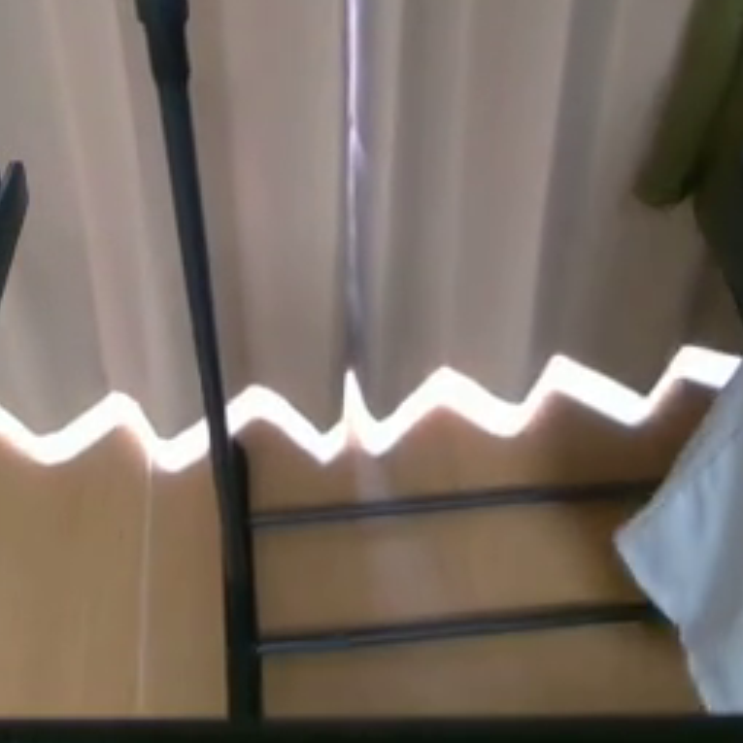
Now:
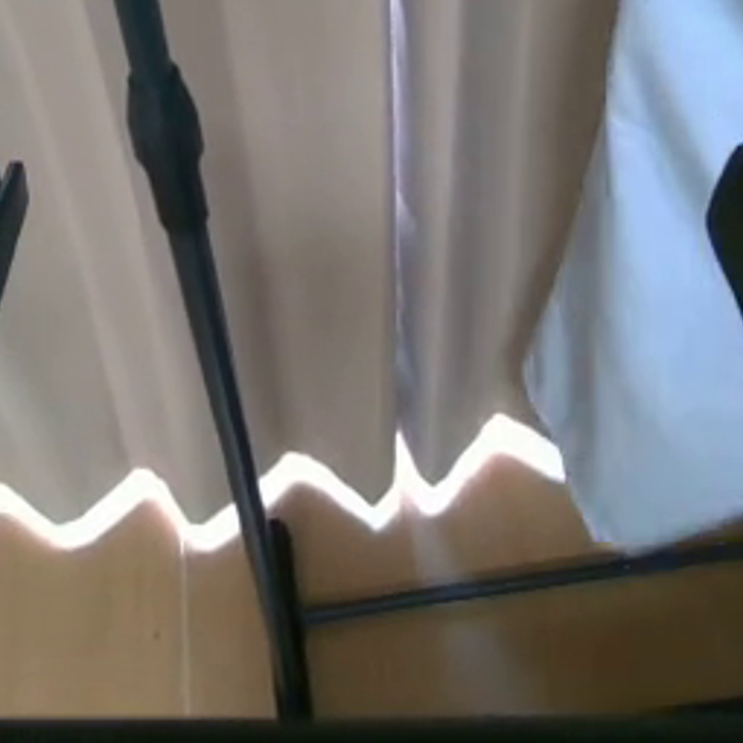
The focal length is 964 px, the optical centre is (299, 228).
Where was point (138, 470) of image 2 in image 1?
[115, 393]
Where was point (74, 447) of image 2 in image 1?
[59, 367]
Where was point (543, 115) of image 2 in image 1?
[476, 67]
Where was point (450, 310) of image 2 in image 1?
[395, 243]
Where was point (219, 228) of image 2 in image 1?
[201, 155]
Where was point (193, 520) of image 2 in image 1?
[162, 436]
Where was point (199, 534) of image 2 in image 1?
[166, 450]
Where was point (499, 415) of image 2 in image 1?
[444, 367]
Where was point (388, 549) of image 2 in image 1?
[333, 472]
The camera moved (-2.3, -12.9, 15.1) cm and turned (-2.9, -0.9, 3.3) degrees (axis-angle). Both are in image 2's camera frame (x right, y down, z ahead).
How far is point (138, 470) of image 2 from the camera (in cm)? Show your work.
Match in image 1: (115, 393)
Lens distortion: small
With the camera's turn undone = (115, 393) rotated by (2.9, 0.9, -3.3) degrees = (140, 353)
Shift in y = 353 - 470 = -117 px
Pixels from centre = 353 - 228 = 125 px
Depth = (focal length * move down - pixels from centre * move ahead) / shift = (964 * (-12.9) - 125 * 15.1) / (-117) = (-12435.6 - 1887.5) / (-117) = -14323.1 / (-117) = 122.4 cm
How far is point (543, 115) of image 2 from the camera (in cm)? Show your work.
Match in image 1: (476, 67)
Lens distortion: small
With the camera's turn undone = (476, 67) rotated by (2.9, 0.9, -3.3) degrees = (482, 5)
Shift in y = 5 - 115 = -110 px
Pixels from centre = 5 - 228 = -223 px
Depth = (focal length * move down - pixels from centre * move ahead) / shift = (964 * (-12.9) - (-223) * 15.1) / (-110) = (-12435.6 - (-3367.3)) / (-110) = -9068.3 / (-110) = 82.4 cm
